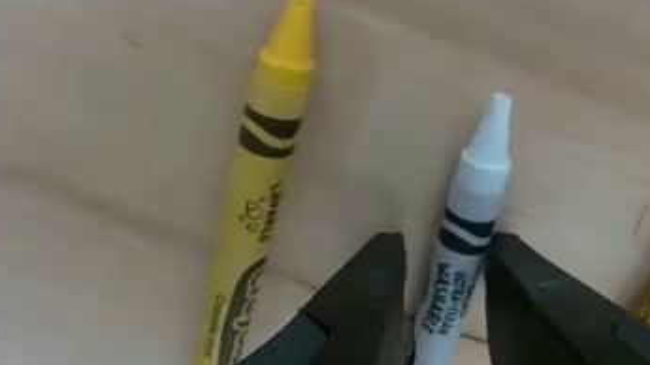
The yellow crayon near (x=276, y=104) sideways from the fingers: how far? Report lengths in cm. No need to be exact. Answer: The horizontal offset in the image from the tool tip to the yellow crayon near (x=276, y=104) is 3 centimeters to the left.
The white crayon near (x=481, y=175) — how much sideways and how much up or down to line up? Report lengths in cm. No need to be exact. Answer: The lateral and vertical move bringing the gripper in line with the white crayon near (x=481, y=175) is 0 centimeters to the right and 2 centimeters up.
please estimate depth for the white crayon near (x=481, y=175)
Report lengths in cm. No need to be exact. Answer: The picture puts the white crayon near (x=481, y=175) at a depth of 9 centimeters.
